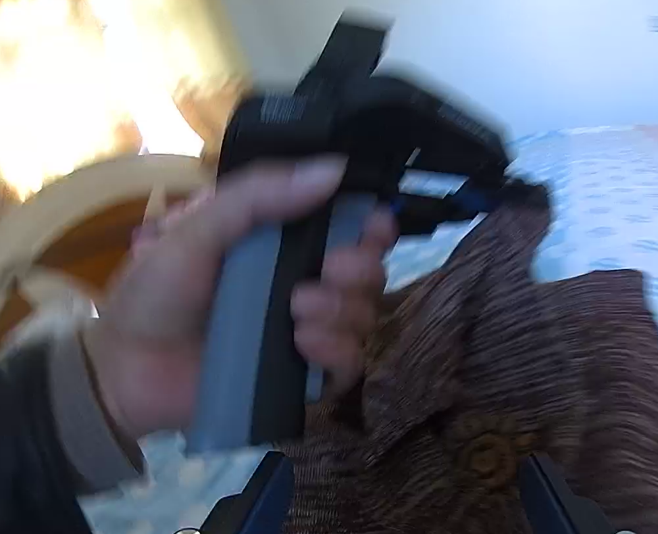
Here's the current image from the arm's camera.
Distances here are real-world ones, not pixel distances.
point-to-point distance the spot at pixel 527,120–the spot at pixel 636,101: 0.59 metres
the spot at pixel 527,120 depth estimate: 1.80 metres
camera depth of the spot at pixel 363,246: 0.16 metres
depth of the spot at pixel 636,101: 1.44 metres
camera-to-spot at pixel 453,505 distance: 0.15 metres
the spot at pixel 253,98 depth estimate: 0.14 metres
